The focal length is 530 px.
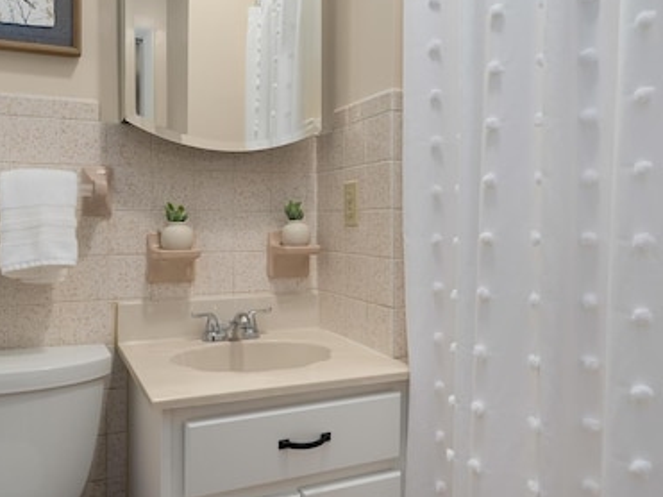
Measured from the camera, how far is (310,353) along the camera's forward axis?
147 cm

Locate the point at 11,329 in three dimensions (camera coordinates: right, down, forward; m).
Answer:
(-0.82, 0.21, 1.30)

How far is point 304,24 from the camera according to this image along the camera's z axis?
1505mm

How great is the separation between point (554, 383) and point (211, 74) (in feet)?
3.68

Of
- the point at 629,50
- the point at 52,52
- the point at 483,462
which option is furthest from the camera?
the point at 52,52

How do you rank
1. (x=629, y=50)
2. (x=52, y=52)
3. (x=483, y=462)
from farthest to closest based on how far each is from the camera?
(x=52, y=52) > (x=483, y=462) > (x=629, y=50)

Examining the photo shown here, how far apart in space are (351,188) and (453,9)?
0.53 metres

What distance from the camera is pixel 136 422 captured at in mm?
1305

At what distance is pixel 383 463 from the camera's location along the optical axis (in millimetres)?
1245

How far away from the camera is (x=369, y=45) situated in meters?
1.39

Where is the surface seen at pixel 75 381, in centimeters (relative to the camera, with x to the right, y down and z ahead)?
(-57, 30, 115)

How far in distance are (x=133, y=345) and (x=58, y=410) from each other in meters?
0.28

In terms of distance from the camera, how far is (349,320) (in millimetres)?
1508

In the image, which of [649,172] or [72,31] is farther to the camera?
[72,31]

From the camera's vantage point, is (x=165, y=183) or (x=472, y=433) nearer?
(x=472, y=433)

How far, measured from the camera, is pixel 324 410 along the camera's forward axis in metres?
1.15

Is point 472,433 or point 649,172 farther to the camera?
point 472,433

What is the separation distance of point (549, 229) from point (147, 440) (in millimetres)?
928

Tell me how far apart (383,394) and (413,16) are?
843 mm

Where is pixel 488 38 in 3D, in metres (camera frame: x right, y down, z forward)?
(0.29, -0.39, 1.00)

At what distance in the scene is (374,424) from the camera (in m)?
1.22

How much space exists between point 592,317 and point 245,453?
68cm

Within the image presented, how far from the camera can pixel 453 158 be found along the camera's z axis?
1.14m
